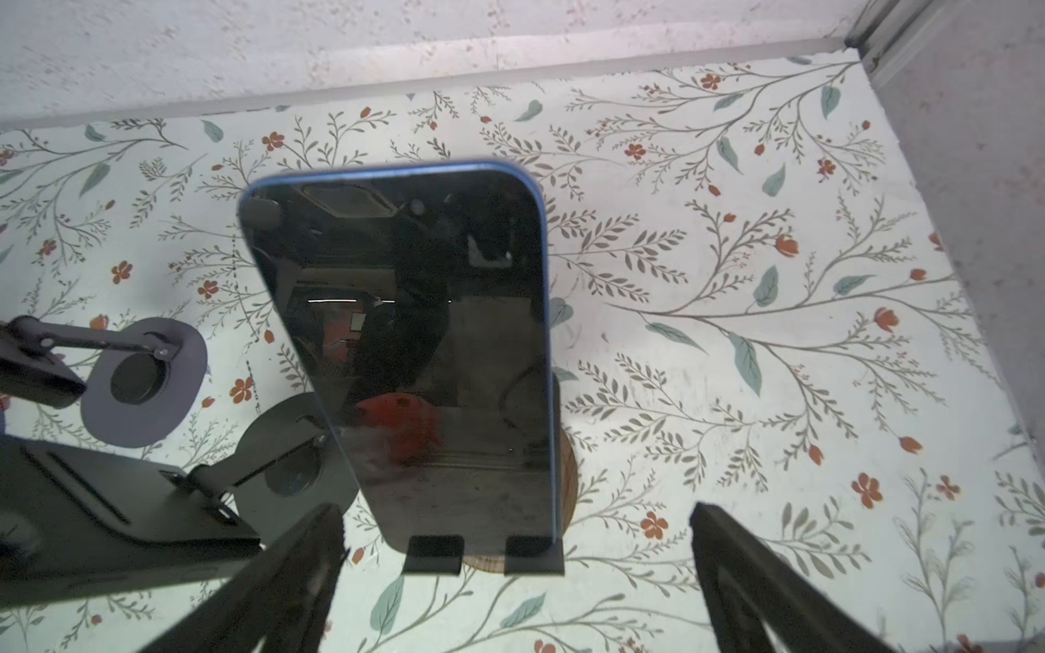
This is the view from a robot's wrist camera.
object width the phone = 0.07 m.
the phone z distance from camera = 0.09 m.
